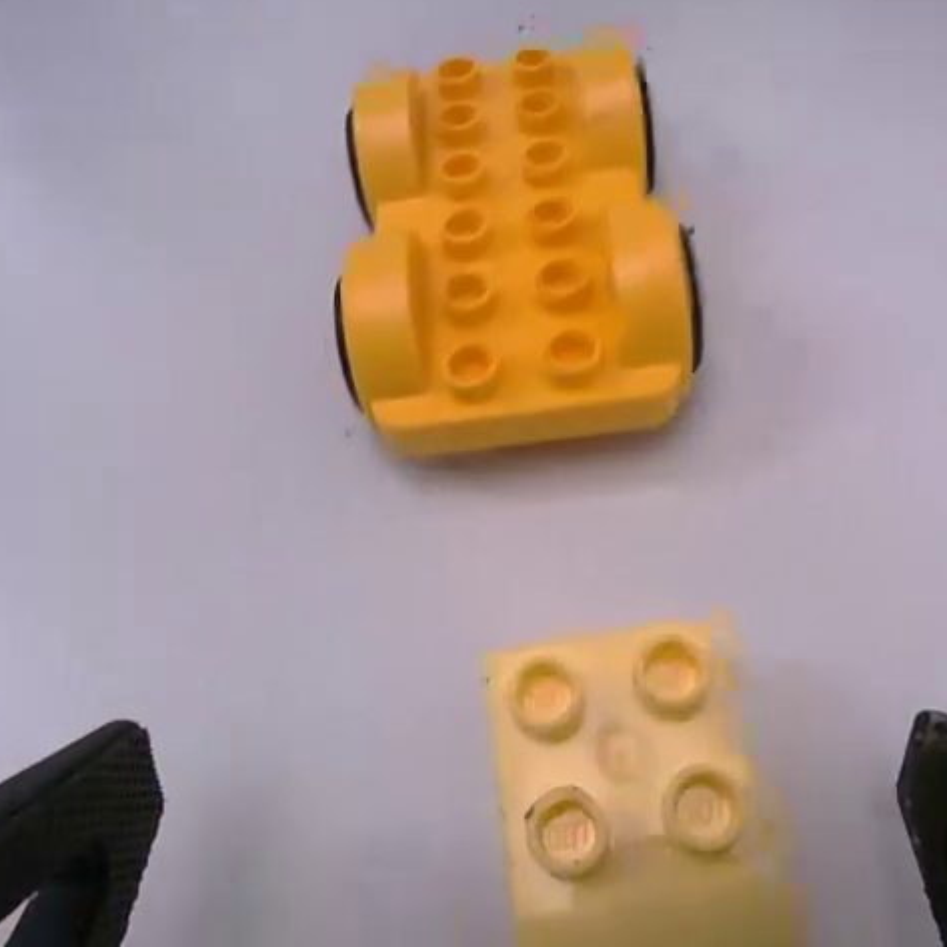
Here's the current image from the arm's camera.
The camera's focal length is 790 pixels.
tool tip to the orange-yellow car chassis at (523, 277) along axis = 67 mm.
vertical gripper jog to the orange-yellow car chassis at (523, 277) in wrist frame = Up by 44 mm.
